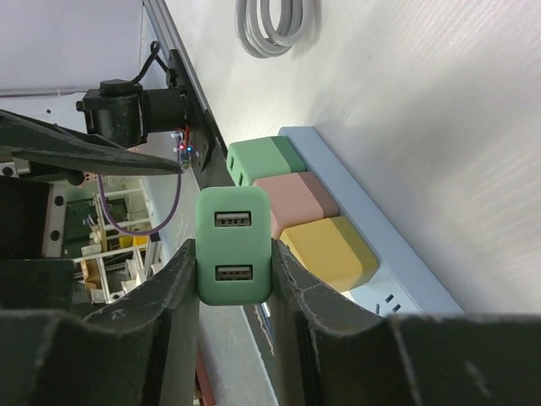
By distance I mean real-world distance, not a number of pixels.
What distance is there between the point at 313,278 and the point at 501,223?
0.128 m

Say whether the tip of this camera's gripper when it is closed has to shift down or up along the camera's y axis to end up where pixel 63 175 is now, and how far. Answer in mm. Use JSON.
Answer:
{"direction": "up", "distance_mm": 33}

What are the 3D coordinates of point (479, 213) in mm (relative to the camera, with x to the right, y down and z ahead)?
(104, 5, 191)

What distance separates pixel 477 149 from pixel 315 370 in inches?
6.61

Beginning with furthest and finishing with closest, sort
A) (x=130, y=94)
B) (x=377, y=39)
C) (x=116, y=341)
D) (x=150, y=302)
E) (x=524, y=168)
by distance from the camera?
(x=130, y=94), (x=377, y=39), (x=524, y=168), (x=150, y=302), (x=116, y=341)

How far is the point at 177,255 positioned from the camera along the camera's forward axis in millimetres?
118

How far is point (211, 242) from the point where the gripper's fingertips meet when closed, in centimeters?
2.9

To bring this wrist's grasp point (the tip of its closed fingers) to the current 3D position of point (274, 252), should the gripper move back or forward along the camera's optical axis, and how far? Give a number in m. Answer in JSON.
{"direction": "back", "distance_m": 0.024}

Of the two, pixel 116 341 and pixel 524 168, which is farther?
pixel 524 168

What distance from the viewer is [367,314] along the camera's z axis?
77mm

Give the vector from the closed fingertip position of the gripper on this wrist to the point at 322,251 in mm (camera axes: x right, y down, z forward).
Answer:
(43, 10, 60)

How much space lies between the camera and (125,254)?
4.106m

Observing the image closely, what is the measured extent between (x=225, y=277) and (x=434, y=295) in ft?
0.446

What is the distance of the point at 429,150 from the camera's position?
0.209 meters

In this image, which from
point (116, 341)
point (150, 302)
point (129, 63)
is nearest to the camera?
point (116, 341)

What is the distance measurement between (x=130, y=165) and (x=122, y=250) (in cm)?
428.8

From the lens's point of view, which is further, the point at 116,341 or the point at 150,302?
the point at 150,302

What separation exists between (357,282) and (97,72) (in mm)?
777

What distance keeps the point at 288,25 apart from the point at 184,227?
0.474 metres

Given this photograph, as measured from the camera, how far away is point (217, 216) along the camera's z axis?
0.399 feet

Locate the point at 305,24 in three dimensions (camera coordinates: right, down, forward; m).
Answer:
(0.025, -0.130, 0.269)

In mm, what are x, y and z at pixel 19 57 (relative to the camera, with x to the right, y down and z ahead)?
(-493, -286, 672)

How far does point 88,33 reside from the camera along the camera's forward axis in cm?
70.0

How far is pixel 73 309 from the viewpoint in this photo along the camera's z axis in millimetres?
195

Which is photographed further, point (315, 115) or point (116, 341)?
point (315, 115)

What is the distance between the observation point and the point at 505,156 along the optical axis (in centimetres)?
17.7

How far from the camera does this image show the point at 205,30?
1.469 ft
